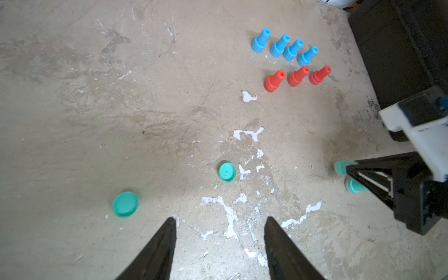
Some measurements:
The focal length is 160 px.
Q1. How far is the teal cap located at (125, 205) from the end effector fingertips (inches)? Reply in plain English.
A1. That's about 5.6 in.

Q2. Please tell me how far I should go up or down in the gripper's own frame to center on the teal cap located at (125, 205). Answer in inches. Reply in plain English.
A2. Move the gripper 2.3 in down.

